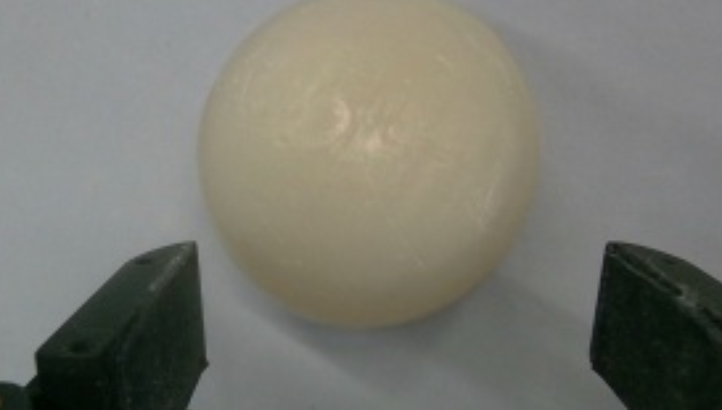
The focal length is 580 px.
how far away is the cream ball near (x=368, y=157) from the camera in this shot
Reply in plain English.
In camera coordinates, the cream ball near (x=368, y=157) has a depth of 10.0 centimetres.
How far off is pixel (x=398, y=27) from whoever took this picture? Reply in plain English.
Looking through the camera, pixel (x=398, y=27) is about 10.6 centimetres away.
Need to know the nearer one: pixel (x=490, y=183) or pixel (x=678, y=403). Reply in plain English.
Comparing pixel (x=490, y=183) and pixel (x=678, y=403), the smaller distance from the camera belongs to pixel (x=678, y=403).
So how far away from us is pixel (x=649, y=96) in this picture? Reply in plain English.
The estimated depth of pixel (x=649, y=96) from the camera is 13.2 centimetres.
